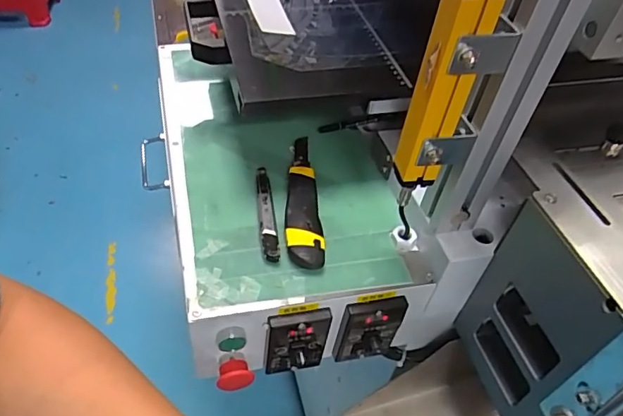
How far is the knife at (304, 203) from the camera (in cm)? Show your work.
Opposite edges: (296, 138), (310, 269)
True size across the view: about 14.7 cm
Apparent size = sqrt((310 - 296)^2 + (269 - 138)^2) = 132 px
Focal length: about 500 px
Distance from the camera = focal length * true size / apparent size = 500 * 14.7 / 132 = 55.7 cm
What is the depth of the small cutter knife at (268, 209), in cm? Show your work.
Opposite edges: (258, 167), (272, 263)
True size across the view: about 10.5 cm
Apparent size = sqrt((272 - 258)^2 + (263 - 167)^2) = 97 px
Distance from the camera = focal length * true size / apparent size = 500 * 10.5 / 97 = 54.1 cm
